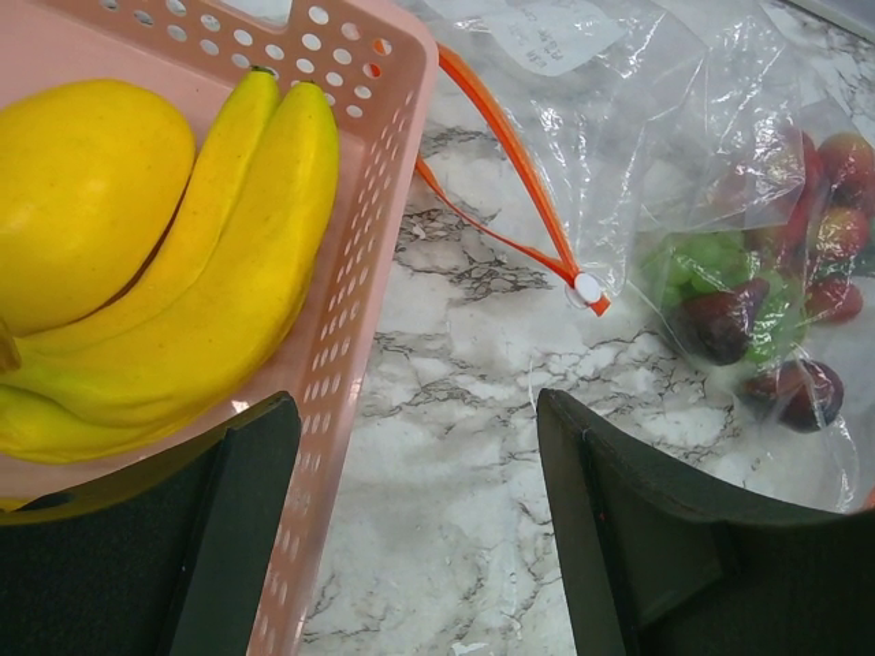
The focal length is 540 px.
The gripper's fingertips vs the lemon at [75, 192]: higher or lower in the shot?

Lower

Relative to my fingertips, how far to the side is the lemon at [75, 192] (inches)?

4.8 in to the left

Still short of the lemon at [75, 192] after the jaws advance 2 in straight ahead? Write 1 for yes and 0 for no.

1

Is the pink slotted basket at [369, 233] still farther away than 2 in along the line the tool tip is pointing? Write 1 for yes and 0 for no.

1

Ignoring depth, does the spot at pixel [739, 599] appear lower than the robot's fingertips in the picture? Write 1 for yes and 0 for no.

1

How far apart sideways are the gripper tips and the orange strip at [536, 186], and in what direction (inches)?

2.1 in to the right

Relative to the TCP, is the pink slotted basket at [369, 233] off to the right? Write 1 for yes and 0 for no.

0

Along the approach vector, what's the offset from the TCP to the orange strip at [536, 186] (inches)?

Around 5.4 in

